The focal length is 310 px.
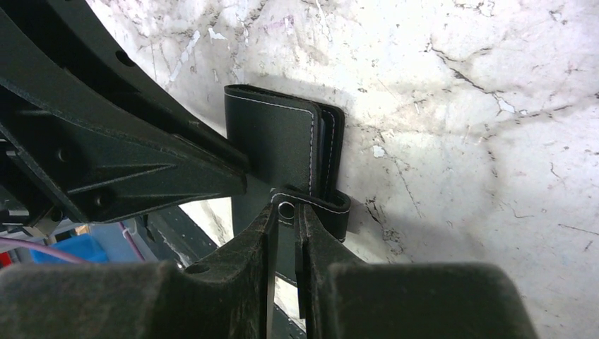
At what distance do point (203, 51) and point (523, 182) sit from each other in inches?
7.62

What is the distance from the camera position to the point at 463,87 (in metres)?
0.104

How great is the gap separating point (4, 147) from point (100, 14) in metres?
0.258

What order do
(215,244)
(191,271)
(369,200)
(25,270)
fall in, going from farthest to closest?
1. (215,244)
2. (369,200)
3. (191,271)
4. (25,270)

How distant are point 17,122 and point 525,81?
0.177 m

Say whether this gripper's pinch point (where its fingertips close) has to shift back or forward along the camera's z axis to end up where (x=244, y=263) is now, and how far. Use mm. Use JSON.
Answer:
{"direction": "back", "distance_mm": 73}

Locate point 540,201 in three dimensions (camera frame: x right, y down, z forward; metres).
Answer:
(0.078, 0.010, 0.098)

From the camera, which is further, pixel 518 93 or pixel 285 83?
pixel 285 83

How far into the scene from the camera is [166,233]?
36.1 centimetres

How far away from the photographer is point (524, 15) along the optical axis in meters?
0.088

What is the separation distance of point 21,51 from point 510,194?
17.6 centimetres

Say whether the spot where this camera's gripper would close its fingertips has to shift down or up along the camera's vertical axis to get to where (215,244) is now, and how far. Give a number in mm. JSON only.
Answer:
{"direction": "down", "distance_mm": 48}

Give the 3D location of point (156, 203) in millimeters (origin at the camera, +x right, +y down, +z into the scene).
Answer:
(-74, 16, 156)

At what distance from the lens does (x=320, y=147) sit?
0.457 ft

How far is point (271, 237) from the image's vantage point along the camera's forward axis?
0.111 metres

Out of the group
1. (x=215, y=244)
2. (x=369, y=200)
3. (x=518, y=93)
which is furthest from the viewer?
(x=215, y=244)

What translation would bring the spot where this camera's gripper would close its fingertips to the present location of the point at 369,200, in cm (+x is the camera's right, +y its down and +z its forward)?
(3.9, -0.4, -0.4)

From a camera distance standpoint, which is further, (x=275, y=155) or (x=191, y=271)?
(x=275, y=155)

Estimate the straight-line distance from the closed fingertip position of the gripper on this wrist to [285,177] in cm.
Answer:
1.8

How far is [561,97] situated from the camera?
3.46 inches

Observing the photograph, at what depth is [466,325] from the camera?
30mm

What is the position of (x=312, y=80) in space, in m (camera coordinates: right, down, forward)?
(0.005, -0.044, 0.149)

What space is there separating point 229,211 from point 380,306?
223 millimetres

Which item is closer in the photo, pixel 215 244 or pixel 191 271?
pixel 191 271

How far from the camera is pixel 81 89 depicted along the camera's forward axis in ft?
0.393

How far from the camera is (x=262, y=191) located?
176 millimetres

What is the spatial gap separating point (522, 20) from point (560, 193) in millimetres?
54
